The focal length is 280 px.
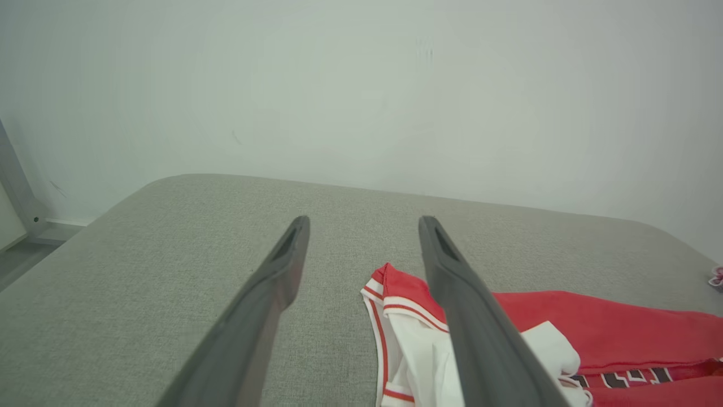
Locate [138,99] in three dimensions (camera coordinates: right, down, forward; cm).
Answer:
(-45.2, -19.7, 54.9)

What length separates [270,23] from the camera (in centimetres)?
50.2

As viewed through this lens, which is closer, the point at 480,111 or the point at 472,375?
the point at 472,375

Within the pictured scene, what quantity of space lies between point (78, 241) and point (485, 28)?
0.703 meters

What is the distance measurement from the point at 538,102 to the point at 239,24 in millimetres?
622

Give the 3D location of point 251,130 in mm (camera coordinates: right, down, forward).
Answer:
(-231, -137, 585)

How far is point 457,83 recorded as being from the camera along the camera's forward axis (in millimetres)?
561

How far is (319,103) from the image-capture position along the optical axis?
56.6 centimetres

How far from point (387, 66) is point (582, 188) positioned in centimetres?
57.5

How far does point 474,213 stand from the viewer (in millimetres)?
447

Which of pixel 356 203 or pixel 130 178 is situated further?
pixel 130 178

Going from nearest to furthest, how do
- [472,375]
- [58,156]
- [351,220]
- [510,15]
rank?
[472,375]
[351,220]
[510,15]
[58,156]

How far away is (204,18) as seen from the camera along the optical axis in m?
0.493

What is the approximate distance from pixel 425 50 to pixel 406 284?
1.541ft

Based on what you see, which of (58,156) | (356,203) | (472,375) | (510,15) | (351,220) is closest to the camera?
(472,375)

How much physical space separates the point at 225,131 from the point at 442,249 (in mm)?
606

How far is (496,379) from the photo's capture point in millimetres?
55

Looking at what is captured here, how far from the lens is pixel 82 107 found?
0.551 m

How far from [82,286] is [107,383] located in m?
0.113

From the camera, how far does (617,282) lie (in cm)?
33.0

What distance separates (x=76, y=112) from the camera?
21.84 inches

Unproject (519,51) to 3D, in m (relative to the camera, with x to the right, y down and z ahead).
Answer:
(0.319, -0.286, 0.537)
